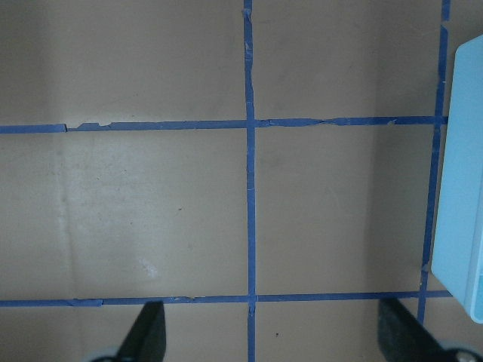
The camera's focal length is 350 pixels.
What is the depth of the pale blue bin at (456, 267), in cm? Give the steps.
True size ≈ 30.0 cm
Edges: (457, 50), (457, 299)
Apparent size = 299 - 50 = 249 px
Depth = focal length × true size / apparent size = 350 × 30.0 / 249 = 42.2 cm
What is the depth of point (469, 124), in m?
0.403
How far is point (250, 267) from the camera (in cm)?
47.8
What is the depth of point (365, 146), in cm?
44.7
